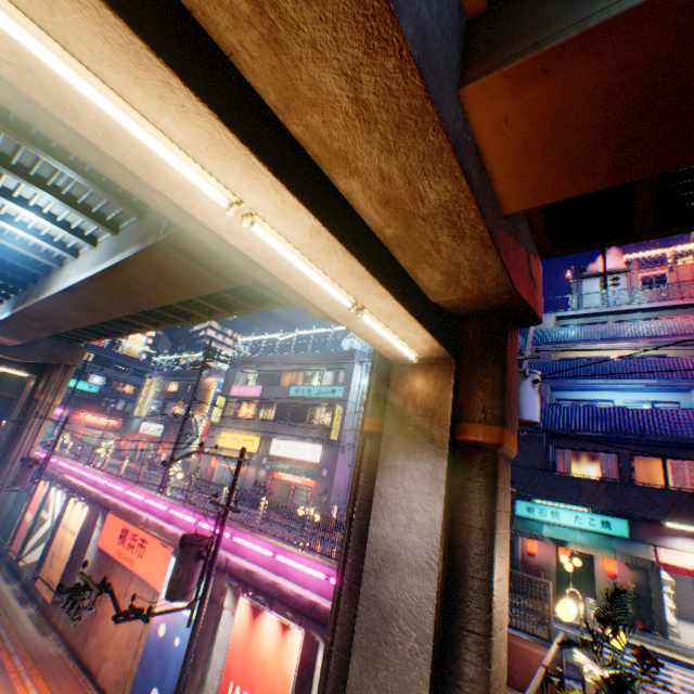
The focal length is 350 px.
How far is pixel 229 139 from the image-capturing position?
3205 mm

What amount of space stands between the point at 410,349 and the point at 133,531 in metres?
16.7

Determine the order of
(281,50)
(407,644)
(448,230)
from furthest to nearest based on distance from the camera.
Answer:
(407,644)
(448,230)
(281,50)

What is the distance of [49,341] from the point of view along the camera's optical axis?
84.9 feet

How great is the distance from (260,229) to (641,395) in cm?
2136

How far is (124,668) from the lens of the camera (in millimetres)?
13391

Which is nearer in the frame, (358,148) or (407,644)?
(358,148)

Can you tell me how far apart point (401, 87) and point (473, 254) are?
2.57m

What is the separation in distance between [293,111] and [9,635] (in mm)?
25203

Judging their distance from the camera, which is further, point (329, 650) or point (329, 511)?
point (329, 511)

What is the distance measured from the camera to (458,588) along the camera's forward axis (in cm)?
615

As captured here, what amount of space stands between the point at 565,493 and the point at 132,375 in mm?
64878

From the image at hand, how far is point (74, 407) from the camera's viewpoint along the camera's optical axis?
53375mm

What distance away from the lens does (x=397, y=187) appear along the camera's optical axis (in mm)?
4160

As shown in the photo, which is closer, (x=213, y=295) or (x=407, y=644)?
(x=407, y=644)

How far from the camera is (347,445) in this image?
25.4 metres

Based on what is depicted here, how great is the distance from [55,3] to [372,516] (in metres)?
7.97

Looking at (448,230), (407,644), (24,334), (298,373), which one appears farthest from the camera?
(298,373)

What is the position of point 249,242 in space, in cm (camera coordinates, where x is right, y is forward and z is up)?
(-132, 470, 142)

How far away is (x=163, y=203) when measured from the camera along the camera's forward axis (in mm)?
5250

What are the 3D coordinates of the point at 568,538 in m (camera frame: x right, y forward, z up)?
(9.77, 15.28, -8.43)

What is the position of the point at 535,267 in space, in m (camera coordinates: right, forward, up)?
(4.20, 7.75, 1.78)

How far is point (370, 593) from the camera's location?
21.7 ft
